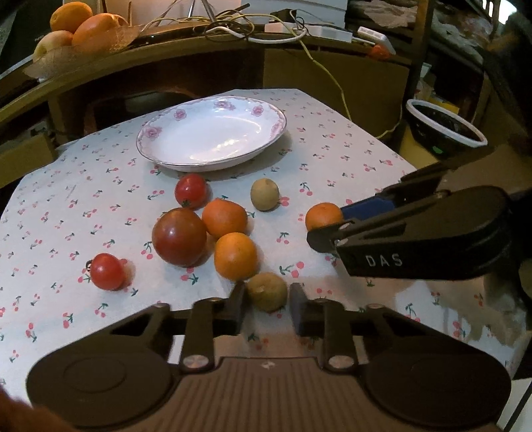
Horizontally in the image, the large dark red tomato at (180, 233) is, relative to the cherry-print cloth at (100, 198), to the right.
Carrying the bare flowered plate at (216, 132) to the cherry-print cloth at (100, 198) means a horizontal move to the left in the frame.
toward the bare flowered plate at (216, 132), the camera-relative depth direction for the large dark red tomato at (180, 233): farther
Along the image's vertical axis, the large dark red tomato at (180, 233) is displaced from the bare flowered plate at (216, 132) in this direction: down.
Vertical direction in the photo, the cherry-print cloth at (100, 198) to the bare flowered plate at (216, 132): up.
